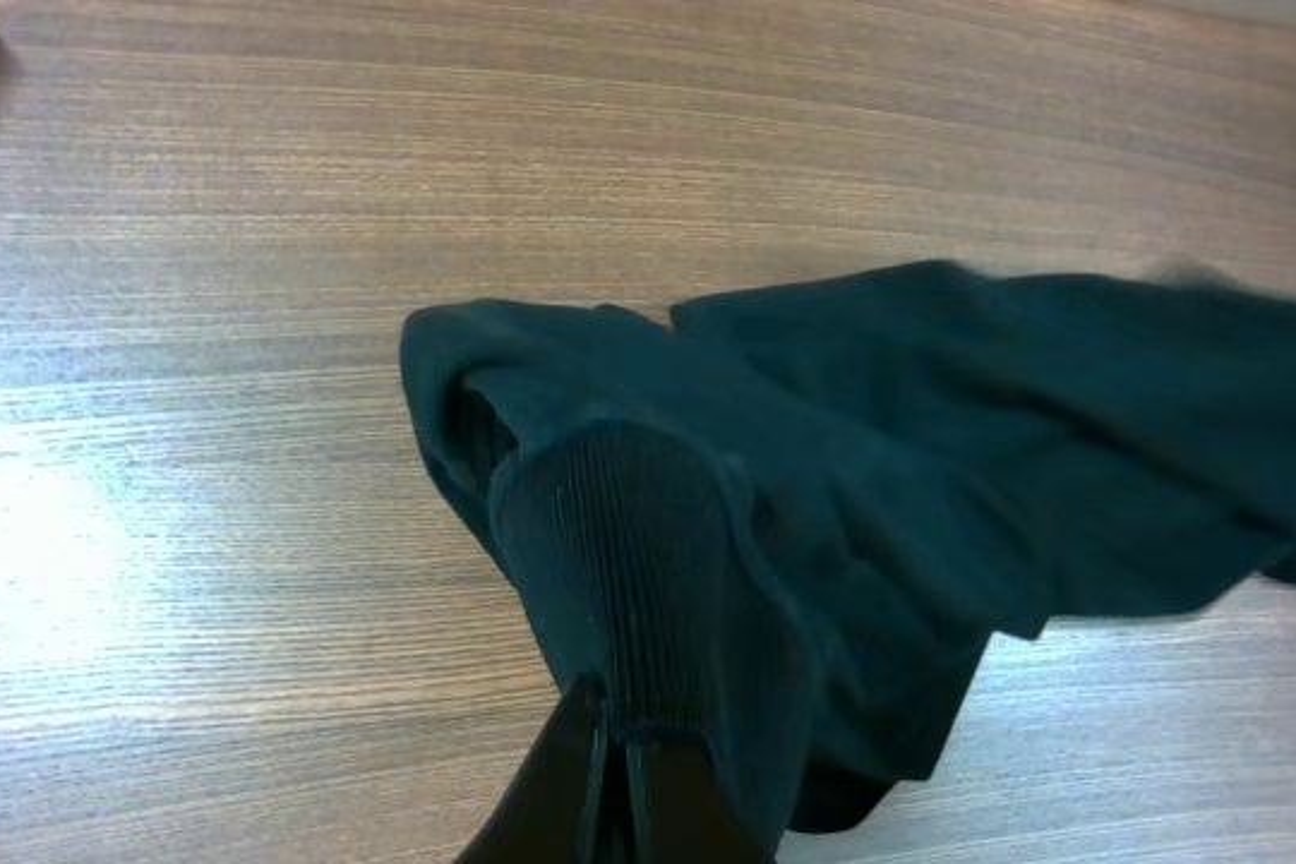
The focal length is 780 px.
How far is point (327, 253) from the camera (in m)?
0.328
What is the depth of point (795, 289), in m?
0.380
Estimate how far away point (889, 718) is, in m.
0.347
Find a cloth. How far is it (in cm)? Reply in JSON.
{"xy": [978, 454], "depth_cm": 37.4}
